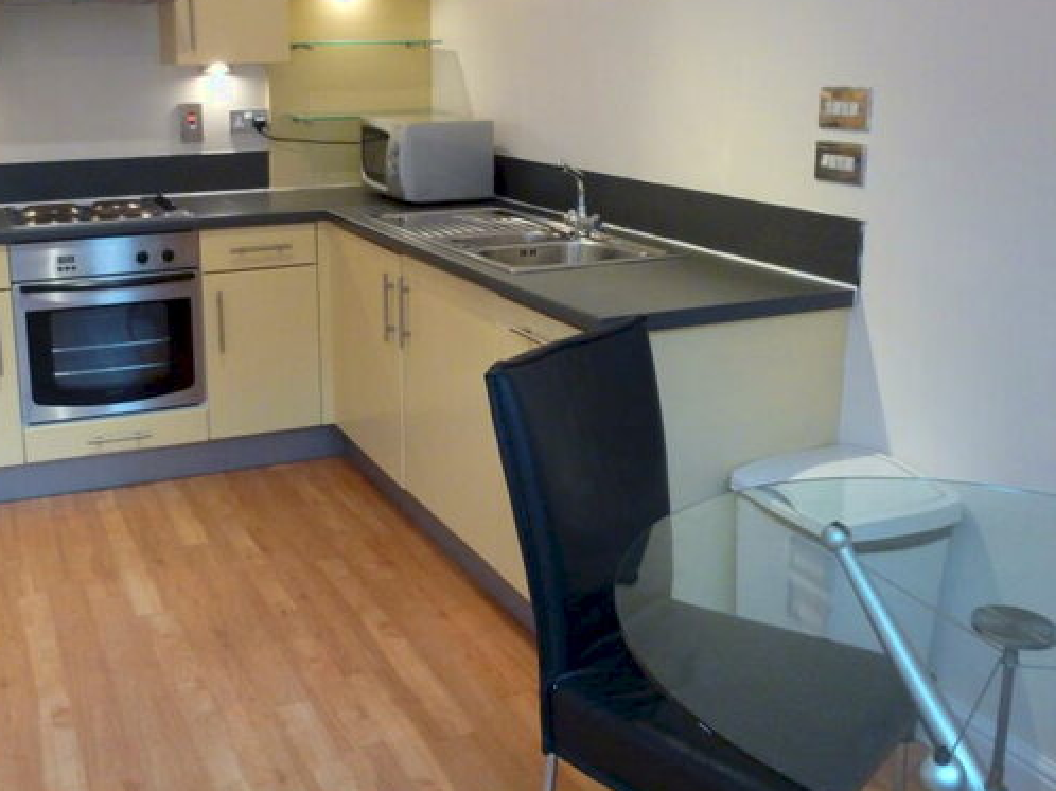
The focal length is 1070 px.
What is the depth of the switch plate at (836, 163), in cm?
237.6
